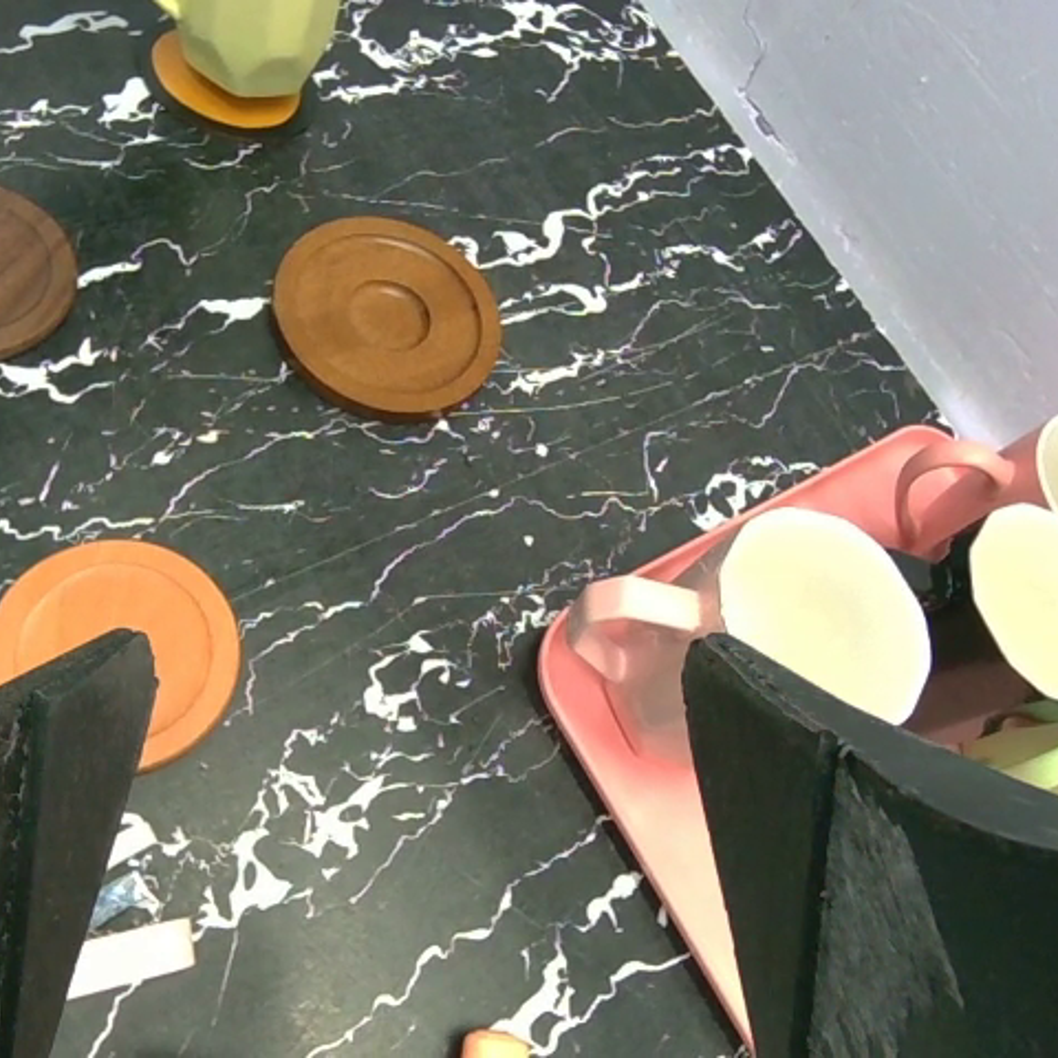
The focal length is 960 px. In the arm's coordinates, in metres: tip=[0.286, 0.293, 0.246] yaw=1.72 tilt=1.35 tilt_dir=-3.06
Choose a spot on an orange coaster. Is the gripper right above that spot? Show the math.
Orange coaster: at (236, 111)
Where the gripper would land: (248, 862)
Gap right in the picture ≈ -0.040 m
Gap up in the picture ≈ 0.355 m
Picture right, in the arm's axes = (cos(yaw), sin(yaw)) = (cos(1.72), sin(1.72)) = (-0.149, 0.989)
Picture up, in the arm's axes = (-sin(yaw), cos(yaw)) = (-0.989, -0.149)
Move = gap right × picture right + gap up × picture up = -0.040 × (-0.149, 0.989) + 0.355 × (-0.989, -0.149) = (-0.345, -0.092) m
Target = tip + move = (0.286, 0.293) + (-0.345, -0.092) = (-0.059, 0.201) m
Length of the move = √((-0.345)² + (-0.092)²) = 0.357 m
Lined up (within 0.02 m)? 0.357 ≥ 0.02, so no
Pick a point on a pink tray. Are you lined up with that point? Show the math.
Pink tray: at (644, 787)
Where the gripper would land: (248, 862)
Gap right in the picture ≈ 0.160 m
Gap up in the picture ≈ 0.035 m
Picture right, in the arm's axes = (cos(yaw), sin(yaw)) = (cos(1.72), sin(1.72)) = (-0.149, 0.989)
Picture up, in the arm's axes = (-sin(yaw), cos(yaw)) = (-0.989, -0.149)
Move = gap right × picture right + gap up × picture up = 0.160 × (-0.149, 0.989) + 0.035 × (-0.989, -0.149) = (-0.058, 0.153) m
Target = tip + move = (0.286, 0.293) + (-0.058, 0.153) = (0.228, 0.446) m
Length of the move = √((-0.058)² + 0.153²) = 0.164 m
Lined up (within 0.02 m)? 0.164 ≥ 0.02, so no
